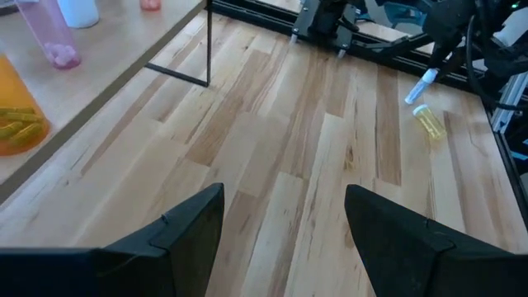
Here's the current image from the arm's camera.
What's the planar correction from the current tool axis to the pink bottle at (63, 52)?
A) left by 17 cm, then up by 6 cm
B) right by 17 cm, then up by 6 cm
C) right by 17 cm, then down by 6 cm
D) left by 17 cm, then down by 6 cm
A
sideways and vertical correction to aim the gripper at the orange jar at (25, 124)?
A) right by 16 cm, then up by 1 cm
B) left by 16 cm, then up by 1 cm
B
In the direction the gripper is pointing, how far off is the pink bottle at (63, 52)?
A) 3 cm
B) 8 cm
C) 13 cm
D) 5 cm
C
